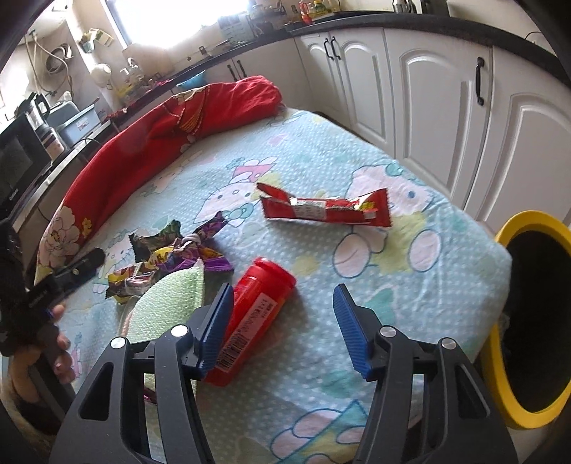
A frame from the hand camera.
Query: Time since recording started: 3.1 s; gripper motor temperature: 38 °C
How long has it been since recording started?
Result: It has been 3.1 s since recording started.
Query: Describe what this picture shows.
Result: Black gripper fingers reach over a light blue patterned cloth holding several wrapped items, with a red cloth along one side and white kitchen cabinets behind.
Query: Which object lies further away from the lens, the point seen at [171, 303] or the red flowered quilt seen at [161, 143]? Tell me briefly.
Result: Looks like the red flowered quilt.
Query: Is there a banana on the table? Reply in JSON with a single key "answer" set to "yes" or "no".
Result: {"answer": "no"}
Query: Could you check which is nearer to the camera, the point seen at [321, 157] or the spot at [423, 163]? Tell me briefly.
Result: the point seen at [321, 157]
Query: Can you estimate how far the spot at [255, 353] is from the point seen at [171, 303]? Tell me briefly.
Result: approx 6.5 cm
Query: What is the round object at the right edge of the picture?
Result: It is a yellow container with a dark inside.
